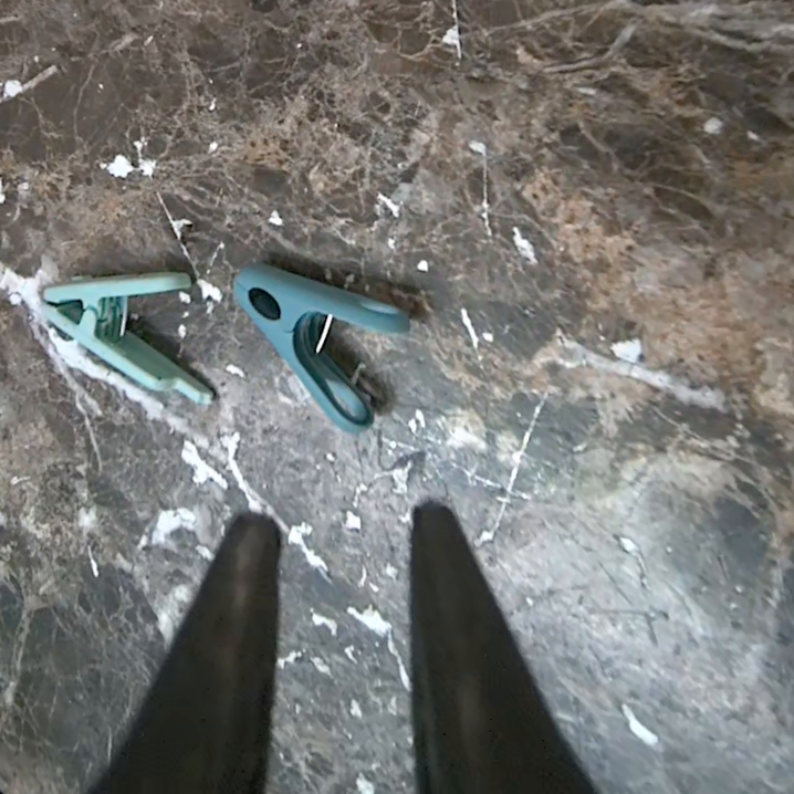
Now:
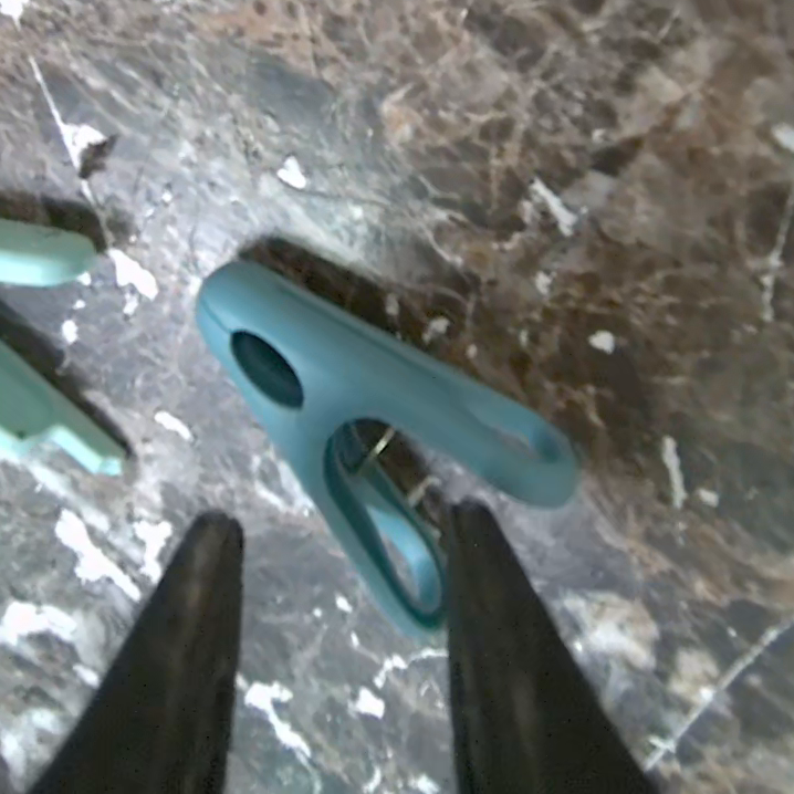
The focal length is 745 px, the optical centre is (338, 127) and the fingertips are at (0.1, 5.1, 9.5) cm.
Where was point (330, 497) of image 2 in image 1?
[307, 374]
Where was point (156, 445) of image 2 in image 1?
[228, 385]
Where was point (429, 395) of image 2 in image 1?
[342, 301]
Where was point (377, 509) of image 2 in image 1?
[334, 383]
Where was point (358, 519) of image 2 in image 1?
[324, 387]
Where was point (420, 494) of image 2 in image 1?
[357, 376]
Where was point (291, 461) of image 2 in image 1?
[292, 370]
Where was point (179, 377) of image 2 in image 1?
[236, 342]
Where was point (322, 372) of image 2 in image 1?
[286, 295]
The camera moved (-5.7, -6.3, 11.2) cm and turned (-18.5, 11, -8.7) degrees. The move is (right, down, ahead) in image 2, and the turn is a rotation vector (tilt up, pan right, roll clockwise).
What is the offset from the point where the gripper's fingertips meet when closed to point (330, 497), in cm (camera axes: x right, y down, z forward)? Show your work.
Match in image 1: (307, 374)
Lens distortion: small
Corrected for the turn = (307, 374) rotated by (18.5, -11, 8.7) degrees = (147, 110)
Shift in y = 110 − 497 = -387 px
Pixels from centre = 110 − 127 = -17 px
Depth = (focal length × move down − pixels from centre × move ahead) / shift = (745 × (-6.3) − (-17) × 11.2) / (-387) = (-4693.5 − (-190.4)) / (-387) = -4503.1 / (-387) = 11.6 cm
Right of the camera ≈ -0.1 cm
Down from the camera ≈ 5.4 cm
Offset = (right, down, depth) − fingertips = (-0.1, 5.4, 11.6) − (0.1, 5.1, 9.5) = (-0.2, 0.3, 2.1) cm
If I closed now, would that point be between the fingertips? no
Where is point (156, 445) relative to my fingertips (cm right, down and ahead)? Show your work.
Match in image 1: (228, 385)
Lens distortion: small
Corrected for the turn = (228, 385) rotated by (18.5, -11, 8.7) degrees = (65, 111)
Shift in y = 111 − 445 = -334 px
Pixels from centre = 111 − 127 = -16 px
Depth = (focal length × move down − pixels from centre × move ahead) / shift = (745 × (-6.3) − (-16) × 11.2) / (-334) = (-4693.5 − (-179.2)) / (-334) = -4514.3 / (-334) = 13.5 cm
Right of the camera ≈ -3.3 cm
Down from the camera ≈ 5.4 cm
Offset = (right, down, depth) − fingertips = (-3.3, 5.4, 13.5) − (0.1, 5.1, 9.5) = (-3.4, 0.3, 4.0) cm
If I closed now, would that point be between the fingertips? no
